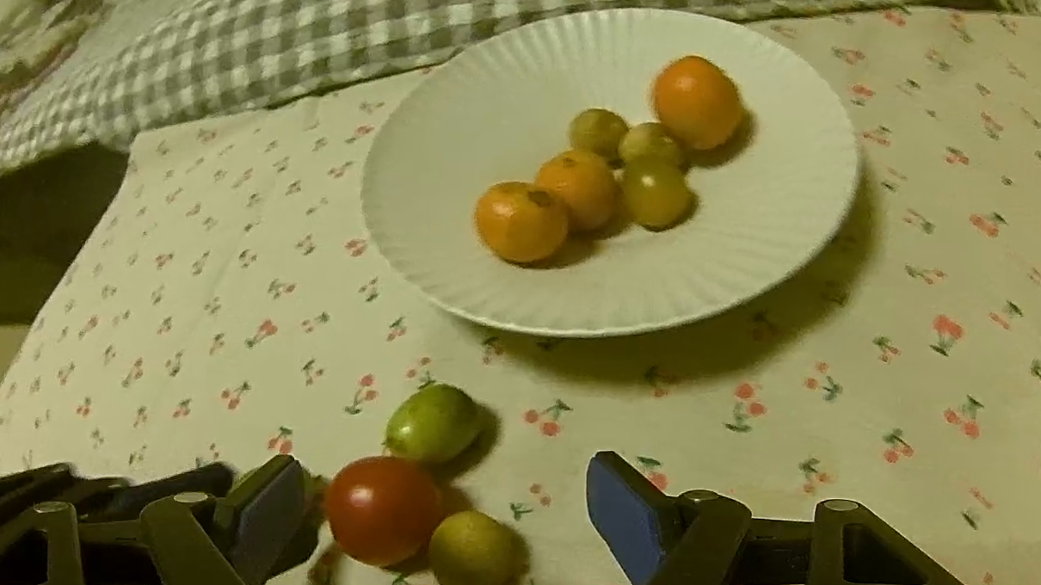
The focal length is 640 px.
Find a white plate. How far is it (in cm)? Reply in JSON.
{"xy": [490, 114], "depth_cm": 30.8}
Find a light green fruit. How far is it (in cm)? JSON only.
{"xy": [438, 421], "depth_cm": 21.4}
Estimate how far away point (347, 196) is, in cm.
35.6
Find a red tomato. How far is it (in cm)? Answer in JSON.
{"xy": [385, 511], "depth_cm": 19.2}
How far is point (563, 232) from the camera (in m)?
0.236
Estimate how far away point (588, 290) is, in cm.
22.5
